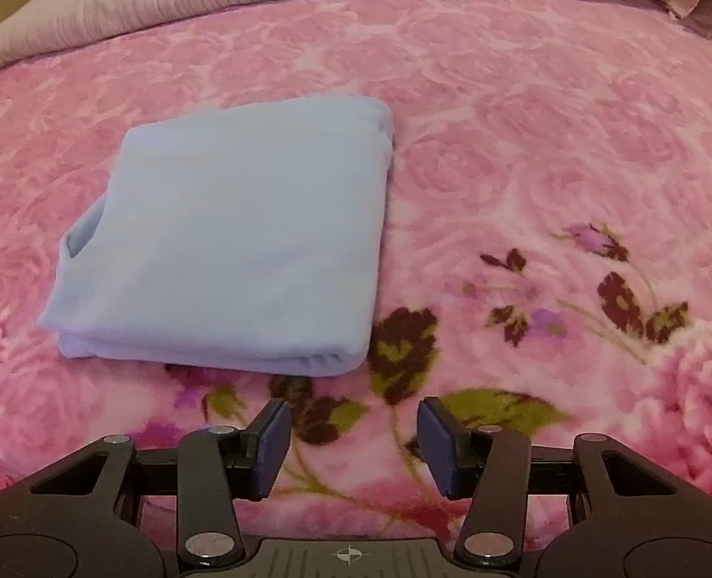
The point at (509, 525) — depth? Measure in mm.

The distance between the lens and the point at (509, 525) is 62 millimetres.

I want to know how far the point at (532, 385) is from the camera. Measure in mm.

From the look of it, the point at (532, 385) is 244 millimetres from the camera.

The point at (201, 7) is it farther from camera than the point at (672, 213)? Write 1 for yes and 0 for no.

1

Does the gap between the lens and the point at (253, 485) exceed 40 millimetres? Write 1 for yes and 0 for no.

1

